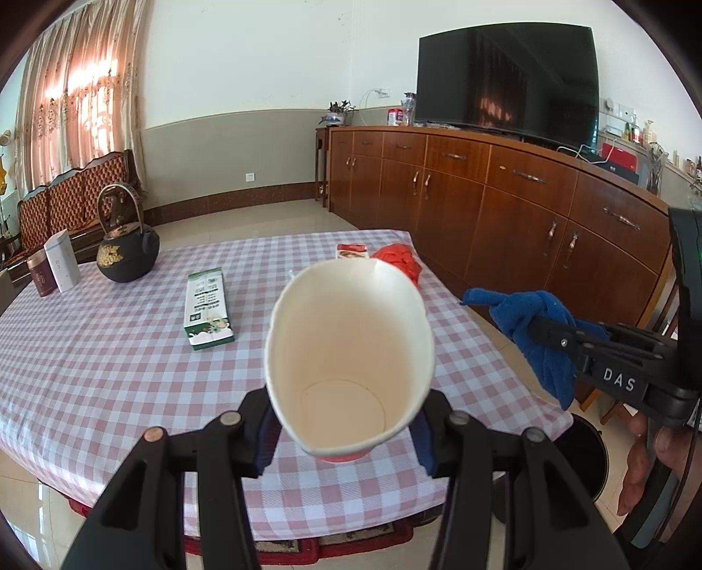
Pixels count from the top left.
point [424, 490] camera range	6.5 inches
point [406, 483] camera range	6.6 inches
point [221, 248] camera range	20.5 inches
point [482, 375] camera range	10.1 inches
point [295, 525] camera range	5.9 inches
